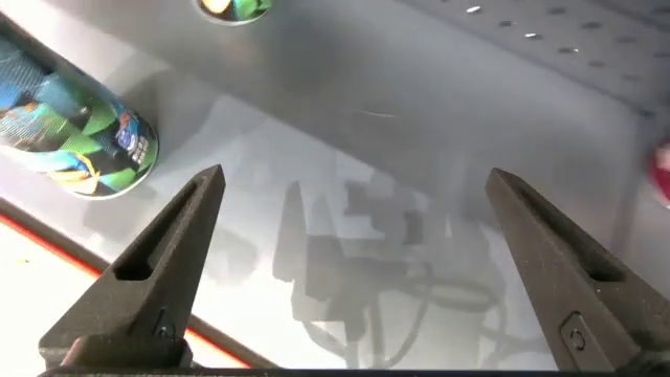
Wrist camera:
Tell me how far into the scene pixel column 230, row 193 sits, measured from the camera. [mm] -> 240 millimetres.
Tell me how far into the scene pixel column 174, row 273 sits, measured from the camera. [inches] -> 3.2 inches.
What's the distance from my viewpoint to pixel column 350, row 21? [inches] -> 11.4 inches.
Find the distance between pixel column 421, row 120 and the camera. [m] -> 0.265 metres.
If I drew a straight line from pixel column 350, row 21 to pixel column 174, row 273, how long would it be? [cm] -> 27.0 centimetres.
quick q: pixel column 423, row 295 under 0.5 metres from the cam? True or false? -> True.
